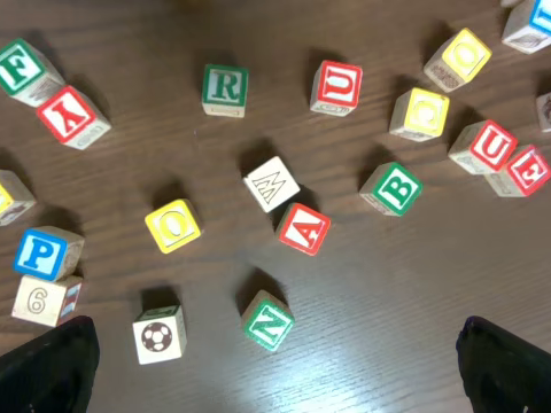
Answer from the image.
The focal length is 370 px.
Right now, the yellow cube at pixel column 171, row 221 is 180 mm from the gripper tips.
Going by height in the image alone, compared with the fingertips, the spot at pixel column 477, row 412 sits lower.
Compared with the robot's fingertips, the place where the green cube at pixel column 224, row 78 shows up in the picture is higher.
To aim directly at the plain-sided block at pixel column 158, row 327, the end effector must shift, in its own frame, down.
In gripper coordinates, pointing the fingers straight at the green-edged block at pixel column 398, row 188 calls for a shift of 91 mm right and 36 mm down.
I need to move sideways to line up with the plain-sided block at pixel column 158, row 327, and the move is 80 mm left.
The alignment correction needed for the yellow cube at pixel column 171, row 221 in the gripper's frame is 71 mm left and 52 mm down.
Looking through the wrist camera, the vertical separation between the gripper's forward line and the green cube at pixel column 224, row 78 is 38 mm up.
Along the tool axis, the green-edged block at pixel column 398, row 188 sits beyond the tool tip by 180 mm.
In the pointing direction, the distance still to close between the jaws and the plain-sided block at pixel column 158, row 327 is 125 mm.
